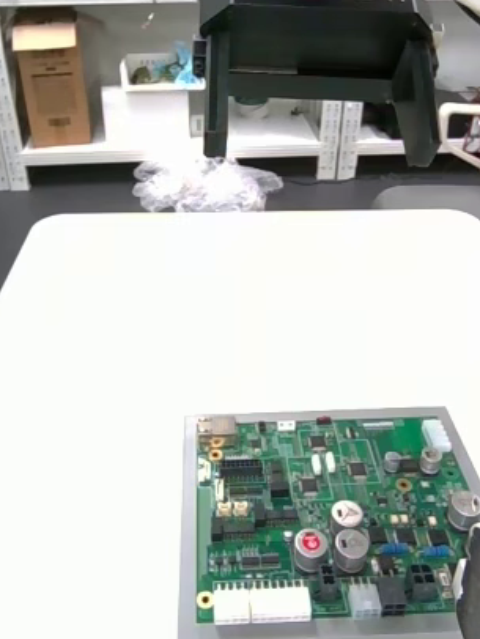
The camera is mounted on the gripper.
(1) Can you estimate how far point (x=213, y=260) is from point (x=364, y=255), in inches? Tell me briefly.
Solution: Straight line: 8.9 inches.
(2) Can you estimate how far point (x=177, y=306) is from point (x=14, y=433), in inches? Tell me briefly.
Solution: Straight line: 10.5 inches.
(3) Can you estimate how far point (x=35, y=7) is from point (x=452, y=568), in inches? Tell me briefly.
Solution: Straight line: 102.6 inches.
